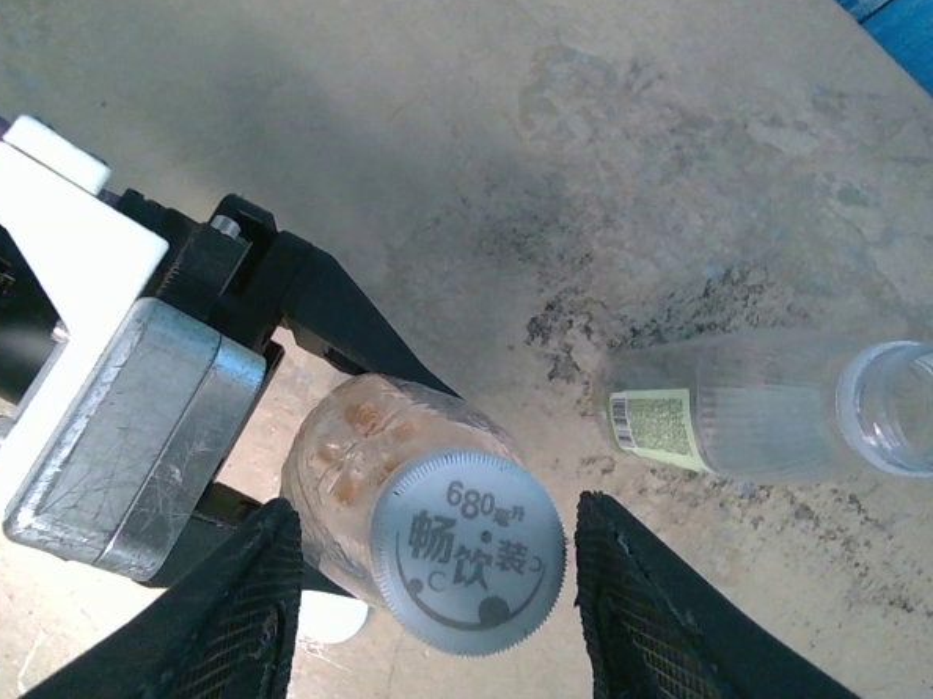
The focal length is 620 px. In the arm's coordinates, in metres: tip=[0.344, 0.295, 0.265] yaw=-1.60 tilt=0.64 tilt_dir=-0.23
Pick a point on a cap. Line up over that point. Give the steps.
Cap: pixel (467, 530)
Where the gripper would land: (440, 528)
Error right in the picture: about 0.003 m
Error up in the picture: about 0.002 m
Picture right, in the arm's axes = (cos(yaw), sin(yaw)) = (cos(-1.60), sin(-1.60)) = (-0.029, -1.000)
Picture up, in the arm's axes = (-sin(yaw), cos(yaw)) = (1.000, -0.029)
Move = error right * picture right + error up * picture up = 0.003 * (-0.029, -1.000) + 0.002 * (1.000, -0.029) = (0.002, -0.003) m
Goal = tip + move = (0.344, 0.295) + (0.002, -0.003) = (0.346, 0.292) m
Distance to move = sqrt(0.002^2 + (-0.003)^2) = 0.004 m
Lined up already (within 0.02 m)? 0.004 < 0.02, so yes
